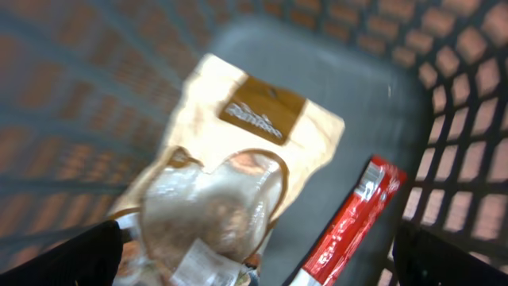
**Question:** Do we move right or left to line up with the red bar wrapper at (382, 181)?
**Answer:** right

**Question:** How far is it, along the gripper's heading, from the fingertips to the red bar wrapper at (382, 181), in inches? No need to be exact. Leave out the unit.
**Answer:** 5

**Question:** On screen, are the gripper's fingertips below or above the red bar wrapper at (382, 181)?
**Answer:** below

